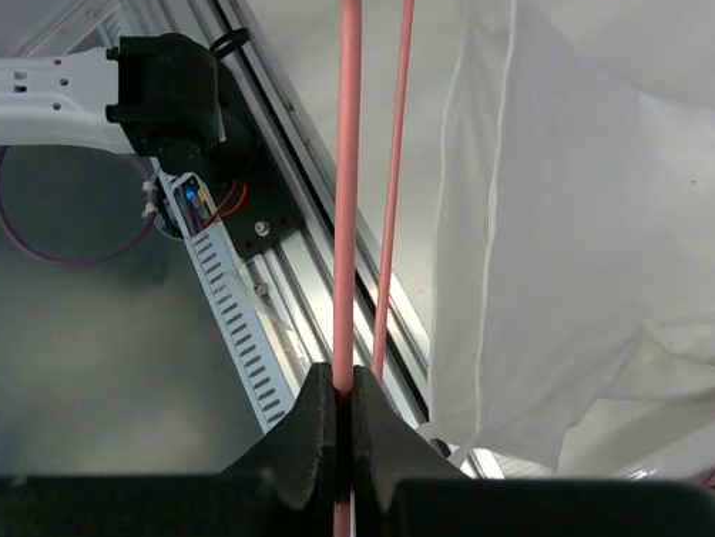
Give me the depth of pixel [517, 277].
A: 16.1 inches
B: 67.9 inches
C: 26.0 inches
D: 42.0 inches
A
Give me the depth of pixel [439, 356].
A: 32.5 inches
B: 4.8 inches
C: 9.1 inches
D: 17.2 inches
D
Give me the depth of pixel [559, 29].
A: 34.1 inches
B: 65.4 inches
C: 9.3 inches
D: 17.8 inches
D
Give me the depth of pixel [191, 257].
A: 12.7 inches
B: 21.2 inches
B
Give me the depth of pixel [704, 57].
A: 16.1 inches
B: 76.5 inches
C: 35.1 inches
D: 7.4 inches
A
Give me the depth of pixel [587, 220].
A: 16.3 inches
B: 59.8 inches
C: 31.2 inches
A
